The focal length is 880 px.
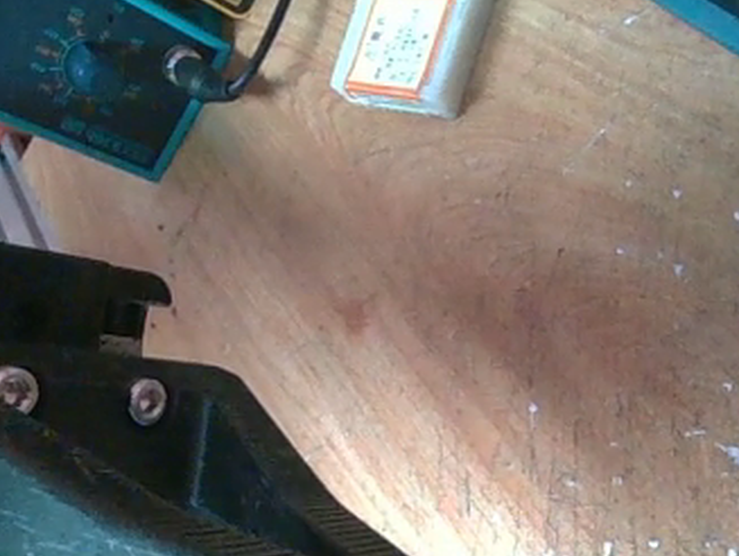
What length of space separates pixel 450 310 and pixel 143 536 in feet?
0.734

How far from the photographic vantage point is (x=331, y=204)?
36.1 cm

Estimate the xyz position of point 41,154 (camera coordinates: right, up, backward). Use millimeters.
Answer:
(-215, 80, -581)

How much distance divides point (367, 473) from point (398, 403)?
27 millimetres

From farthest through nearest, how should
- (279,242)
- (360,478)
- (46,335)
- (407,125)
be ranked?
(279,242) > (407,125) > (360,478) > (46,335)

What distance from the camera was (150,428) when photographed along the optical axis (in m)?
0.126

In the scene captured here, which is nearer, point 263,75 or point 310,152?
point 310,152

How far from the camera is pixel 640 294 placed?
0.832ft

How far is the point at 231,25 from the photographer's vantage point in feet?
1.457

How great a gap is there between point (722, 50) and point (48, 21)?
0.919 feet

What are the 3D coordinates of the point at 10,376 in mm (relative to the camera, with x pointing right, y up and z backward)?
(-44, -12, -107)

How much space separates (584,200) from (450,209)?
2.11 inches

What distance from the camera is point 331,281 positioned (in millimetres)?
348

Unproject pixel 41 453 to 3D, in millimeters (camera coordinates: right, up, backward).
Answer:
(-35, -19, -91)

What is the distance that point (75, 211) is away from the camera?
524 mm

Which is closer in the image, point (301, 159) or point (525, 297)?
point (525, 297)

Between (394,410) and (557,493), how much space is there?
0.237 feet

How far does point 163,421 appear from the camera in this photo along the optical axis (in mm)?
128

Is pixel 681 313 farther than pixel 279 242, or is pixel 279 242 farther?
pixel 279 242

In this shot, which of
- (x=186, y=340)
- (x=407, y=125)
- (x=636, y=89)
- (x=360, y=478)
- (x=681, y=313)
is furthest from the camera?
(x=186, y=340)

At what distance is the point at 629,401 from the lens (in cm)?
24.6

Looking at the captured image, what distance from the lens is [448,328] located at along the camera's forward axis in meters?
0.299

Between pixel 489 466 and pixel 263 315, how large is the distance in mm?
137
